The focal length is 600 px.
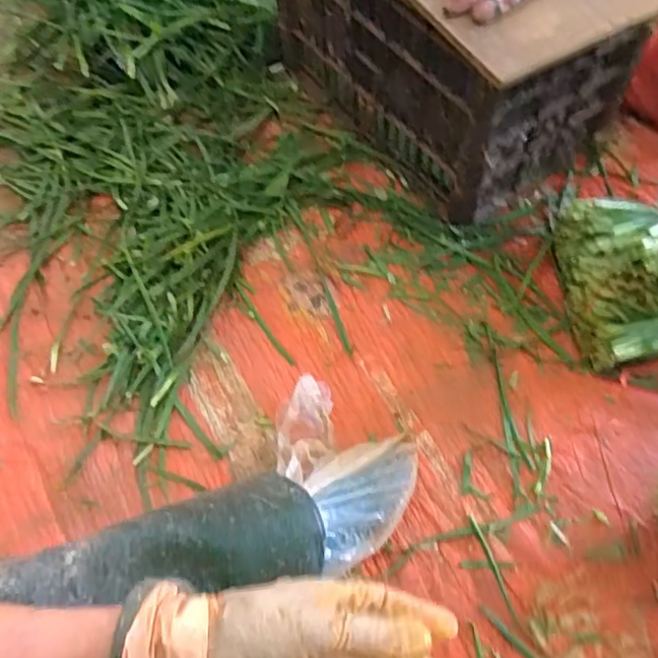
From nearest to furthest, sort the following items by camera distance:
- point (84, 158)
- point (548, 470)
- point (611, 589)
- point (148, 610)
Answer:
point (148, 610), point (611, 589), point (548, 470), point (84, 158)

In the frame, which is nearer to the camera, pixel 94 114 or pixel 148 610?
pixel 148 610

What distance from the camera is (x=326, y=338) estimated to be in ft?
2.699

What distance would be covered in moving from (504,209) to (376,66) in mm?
276

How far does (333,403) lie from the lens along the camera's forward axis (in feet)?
2.533

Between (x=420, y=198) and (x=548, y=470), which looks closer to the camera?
(x=548, y=470)

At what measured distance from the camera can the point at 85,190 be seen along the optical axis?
0.951 meters

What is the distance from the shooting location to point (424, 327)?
0.807 m

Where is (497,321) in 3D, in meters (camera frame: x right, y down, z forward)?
(0.232, -0.008, 0.811)

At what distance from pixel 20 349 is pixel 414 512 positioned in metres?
0.563

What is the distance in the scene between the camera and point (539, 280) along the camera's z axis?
87.2 cm

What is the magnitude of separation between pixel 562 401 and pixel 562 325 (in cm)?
10.5

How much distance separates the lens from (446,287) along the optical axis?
2.747 ft

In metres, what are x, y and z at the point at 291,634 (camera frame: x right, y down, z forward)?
(-0.016, 0.138, 0.262)

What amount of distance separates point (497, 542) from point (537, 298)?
34.5cm

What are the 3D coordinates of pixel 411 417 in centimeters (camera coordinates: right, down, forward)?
(10.8, 11.5, 75.1)

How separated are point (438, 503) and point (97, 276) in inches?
21.89

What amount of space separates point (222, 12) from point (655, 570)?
104.3 centimetres

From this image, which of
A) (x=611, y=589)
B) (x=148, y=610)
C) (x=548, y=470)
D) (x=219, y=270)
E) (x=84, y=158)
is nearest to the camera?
(x=148, y=610)

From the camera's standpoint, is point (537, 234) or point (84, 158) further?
point (84, 158)

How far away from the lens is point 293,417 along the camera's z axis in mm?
731

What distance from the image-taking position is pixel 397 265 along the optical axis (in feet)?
2.841

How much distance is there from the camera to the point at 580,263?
0.777m
